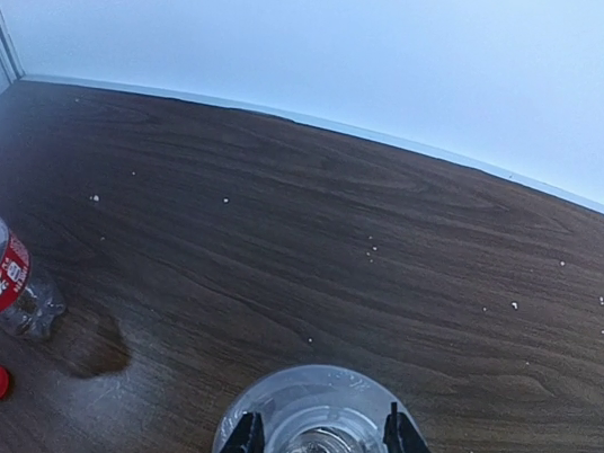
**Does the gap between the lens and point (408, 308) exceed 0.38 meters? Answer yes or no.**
No.

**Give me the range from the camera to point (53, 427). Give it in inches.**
Estimated at 8.6 inches.

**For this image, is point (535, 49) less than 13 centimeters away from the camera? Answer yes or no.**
No.

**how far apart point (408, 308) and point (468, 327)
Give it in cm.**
I get 5.3 centimeters.

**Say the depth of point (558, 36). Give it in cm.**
Around 27.5 centimeters.

